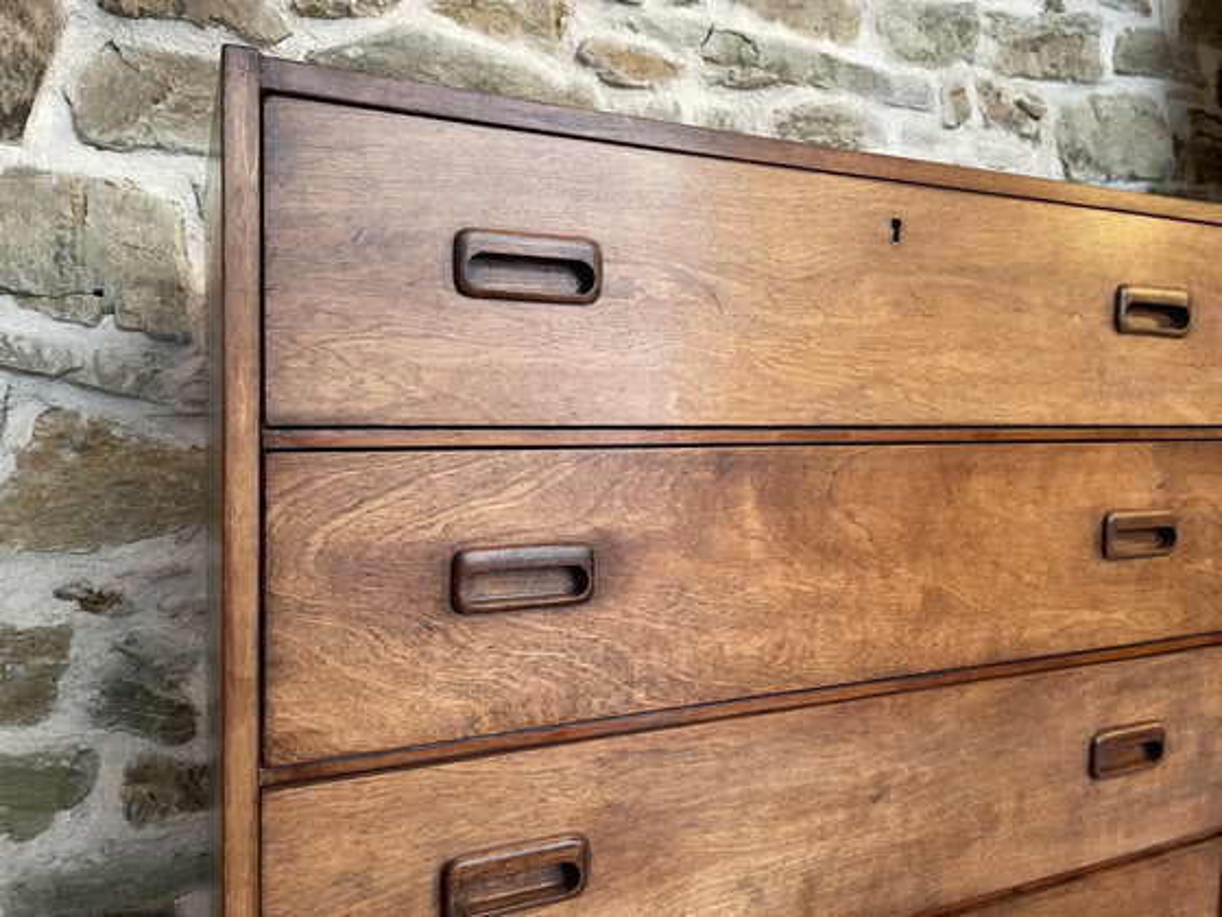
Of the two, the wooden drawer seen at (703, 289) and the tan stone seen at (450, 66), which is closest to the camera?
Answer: the wooden drawer
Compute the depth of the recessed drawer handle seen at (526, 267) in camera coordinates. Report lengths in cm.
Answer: 90.3 cm
